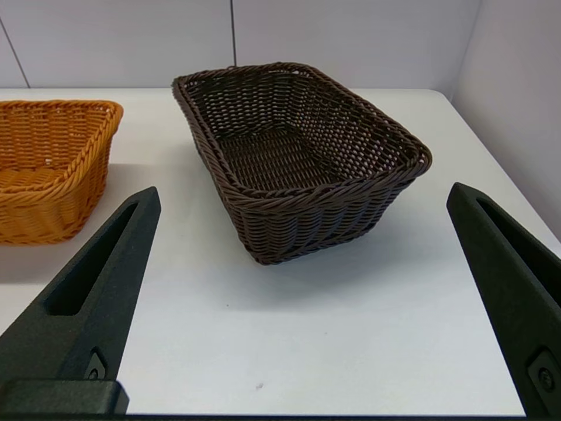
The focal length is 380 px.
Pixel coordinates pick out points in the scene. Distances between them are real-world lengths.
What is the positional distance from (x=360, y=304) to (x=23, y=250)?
329 millimetres

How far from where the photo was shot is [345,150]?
0.441 m

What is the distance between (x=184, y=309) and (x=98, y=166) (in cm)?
19.7

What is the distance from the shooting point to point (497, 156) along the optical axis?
56.3 cm

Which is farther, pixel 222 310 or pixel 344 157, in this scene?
pixel 344 157

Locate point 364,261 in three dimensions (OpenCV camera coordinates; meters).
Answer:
(0.078, 0.047, 0.356)

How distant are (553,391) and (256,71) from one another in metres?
0.488

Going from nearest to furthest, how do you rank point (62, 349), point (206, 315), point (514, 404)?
point (62, 349) < point (514, 404) < point (206, 315)

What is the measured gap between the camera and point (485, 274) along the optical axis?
102 millimetres

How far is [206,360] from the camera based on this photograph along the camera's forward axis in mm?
275

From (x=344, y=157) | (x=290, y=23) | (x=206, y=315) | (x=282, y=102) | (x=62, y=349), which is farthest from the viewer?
(x=290, y=23)

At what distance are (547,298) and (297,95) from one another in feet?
1.558

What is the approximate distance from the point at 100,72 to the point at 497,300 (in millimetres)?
764

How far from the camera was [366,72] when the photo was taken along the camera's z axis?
680 millimetres

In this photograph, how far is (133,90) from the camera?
2.308 feet

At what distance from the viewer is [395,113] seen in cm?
61.0

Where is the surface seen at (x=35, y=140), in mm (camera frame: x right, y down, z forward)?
(-309, -89, 463)

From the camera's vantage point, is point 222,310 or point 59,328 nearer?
point 59,328

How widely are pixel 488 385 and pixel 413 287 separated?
0.297ft

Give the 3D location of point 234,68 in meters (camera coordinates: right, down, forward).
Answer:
(-0.061, -0.186, 0.494)

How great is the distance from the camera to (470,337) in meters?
0.291

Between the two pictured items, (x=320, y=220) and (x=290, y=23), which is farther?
(x=290, y=23)

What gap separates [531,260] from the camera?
9.4 cm
